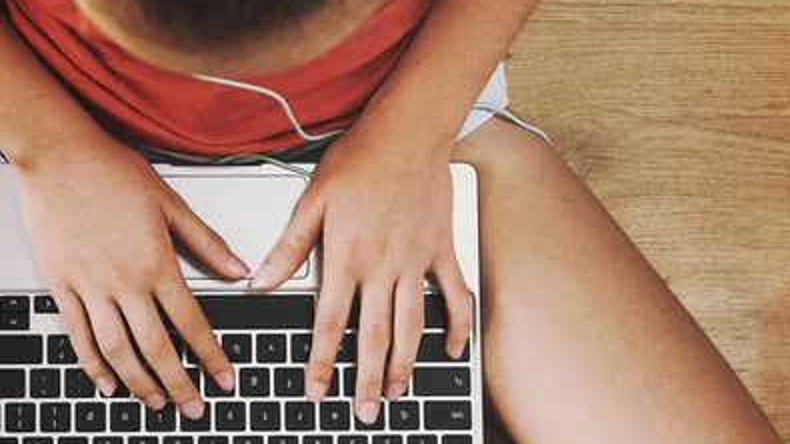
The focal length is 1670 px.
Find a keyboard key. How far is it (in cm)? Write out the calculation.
Location: (259, 311)
Endpoints: (201, 309), (315, 313)
Size in pixels = √((315 − 201)² + (313 − 309)²) = 114 px
Real size ≈ 6.2 cm
Distance from the camera = focal length × real size / size in pixels = 1670 × 6.2 / 114 = 90.8 cm
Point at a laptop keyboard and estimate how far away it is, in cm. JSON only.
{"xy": [233, 431], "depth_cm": 90.2}
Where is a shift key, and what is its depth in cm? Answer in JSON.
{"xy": [5, 351], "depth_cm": 90.2}
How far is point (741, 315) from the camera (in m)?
1.073
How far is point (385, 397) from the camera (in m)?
0.902
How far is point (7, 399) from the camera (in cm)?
90.2
